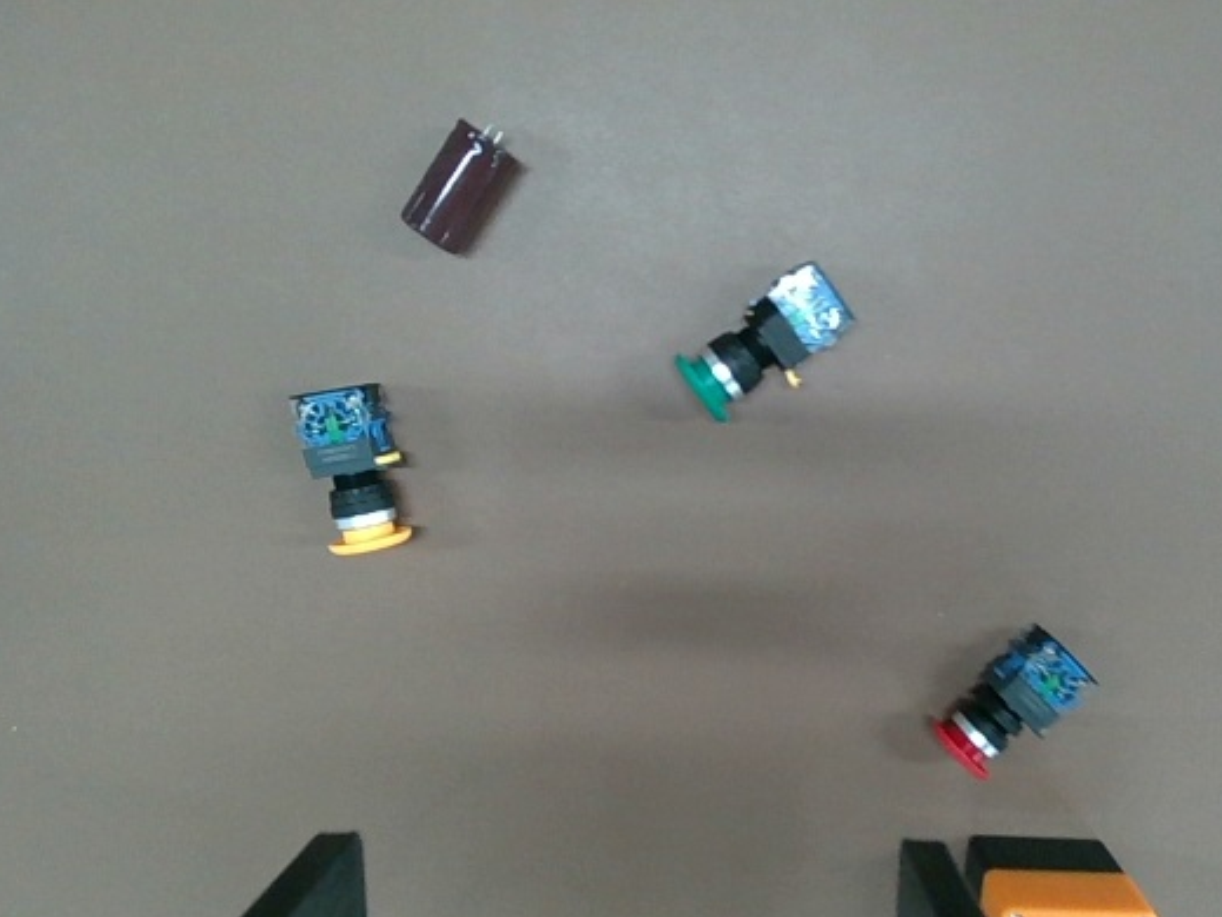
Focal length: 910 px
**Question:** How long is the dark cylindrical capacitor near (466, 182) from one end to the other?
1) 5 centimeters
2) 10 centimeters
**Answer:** 1)

